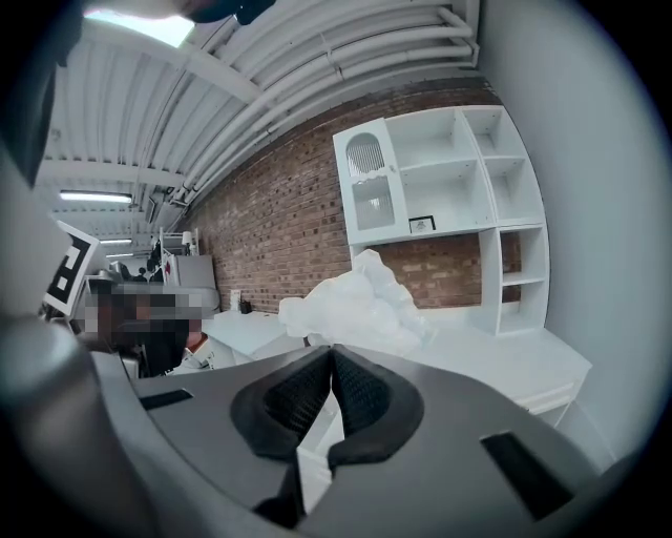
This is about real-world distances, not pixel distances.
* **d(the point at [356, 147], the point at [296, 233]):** 0.80 m
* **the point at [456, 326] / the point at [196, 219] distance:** 3.59 m
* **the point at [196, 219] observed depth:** 2.22 m
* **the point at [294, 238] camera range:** 1.30 m
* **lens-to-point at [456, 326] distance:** 0.67 m
